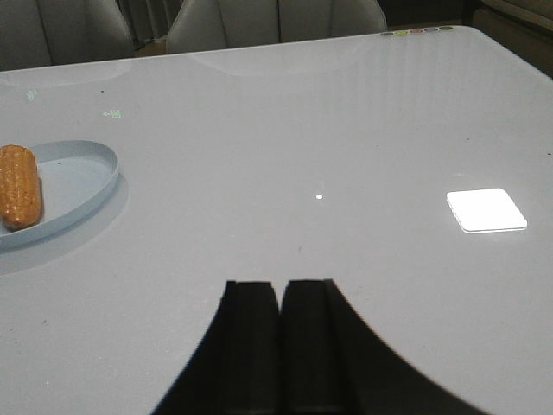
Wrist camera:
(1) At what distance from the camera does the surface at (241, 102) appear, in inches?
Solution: approximately 24.5 inches
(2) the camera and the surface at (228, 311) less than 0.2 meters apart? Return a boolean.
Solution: true
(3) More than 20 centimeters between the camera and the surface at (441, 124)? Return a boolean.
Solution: true
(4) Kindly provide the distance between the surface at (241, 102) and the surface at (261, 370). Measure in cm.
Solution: approximately 57.1 centimeters
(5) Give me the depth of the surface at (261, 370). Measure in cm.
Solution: approximately 7.9 centimeters
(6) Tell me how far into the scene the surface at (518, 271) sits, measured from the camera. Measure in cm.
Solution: approximately 31.3 centimeters
